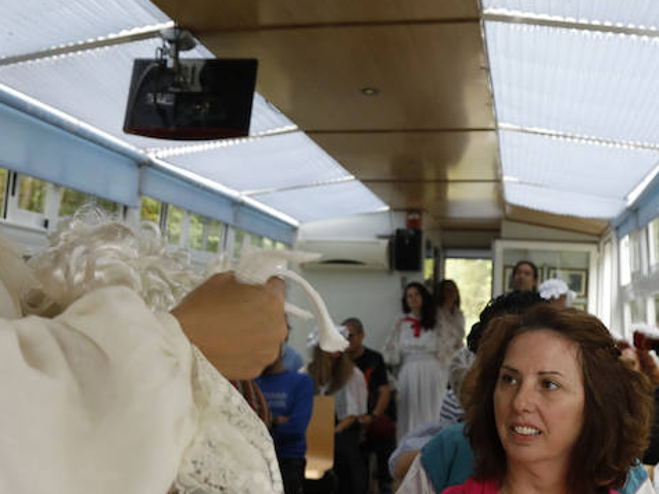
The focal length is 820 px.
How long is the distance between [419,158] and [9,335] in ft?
19.5

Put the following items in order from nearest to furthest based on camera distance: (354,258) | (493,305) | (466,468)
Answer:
1. (466,468)
2. (493,305)
3. (354,258)

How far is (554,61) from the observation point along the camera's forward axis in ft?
12.8

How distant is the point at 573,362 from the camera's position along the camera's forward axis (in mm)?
1871

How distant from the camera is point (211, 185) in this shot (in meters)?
7.01

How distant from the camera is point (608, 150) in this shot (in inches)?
222

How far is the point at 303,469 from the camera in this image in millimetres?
4975

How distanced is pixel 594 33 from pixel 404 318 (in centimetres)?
429

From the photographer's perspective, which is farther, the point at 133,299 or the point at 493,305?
the point at 493,305

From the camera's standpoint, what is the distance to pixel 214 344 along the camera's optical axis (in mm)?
788

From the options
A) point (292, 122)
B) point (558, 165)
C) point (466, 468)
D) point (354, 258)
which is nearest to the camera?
point (466, 468)

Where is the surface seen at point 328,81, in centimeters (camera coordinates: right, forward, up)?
(-1, 441, 87)

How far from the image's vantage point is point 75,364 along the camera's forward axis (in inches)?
24.6

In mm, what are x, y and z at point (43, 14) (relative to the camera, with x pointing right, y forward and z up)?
(-1165, 3423, 944)

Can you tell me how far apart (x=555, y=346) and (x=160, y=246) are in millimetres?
1226

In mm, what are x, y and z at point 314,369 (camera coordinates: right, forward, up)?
(-121, 6504, -979)

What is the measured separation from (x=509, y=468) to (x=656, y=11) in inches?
81.6

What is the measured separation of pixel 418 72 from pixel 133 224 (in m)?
3.47

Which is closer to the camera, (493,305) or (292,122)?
(493,305)

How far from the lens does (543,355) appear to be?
1871 mm

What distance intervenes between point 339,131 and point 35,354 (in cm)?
498

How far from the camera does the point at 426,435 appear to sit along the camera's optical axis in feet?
10.8

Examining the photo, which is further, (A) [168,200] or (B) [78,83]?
(A) [168,200]
